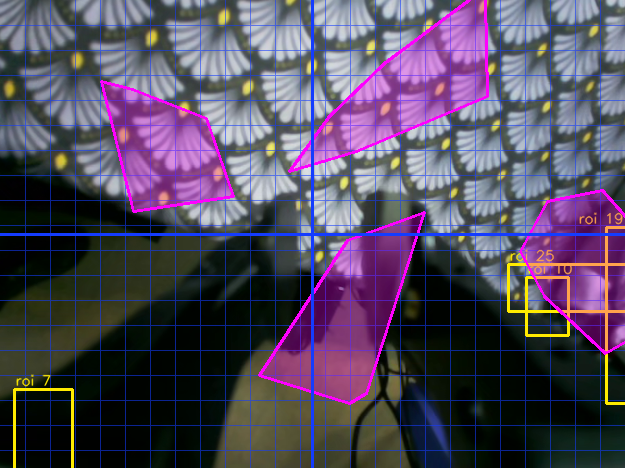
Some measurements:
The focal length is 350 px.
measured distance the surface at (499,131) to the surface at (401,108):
6 cm
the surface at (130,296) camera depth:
99 cm
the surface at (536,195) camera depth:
19 cm
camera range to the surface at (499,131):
17 cm
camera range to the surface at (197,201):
16 cm
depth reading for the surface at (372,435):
141 cm
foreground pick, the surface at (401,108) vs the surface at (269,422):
The surface at (401,108)
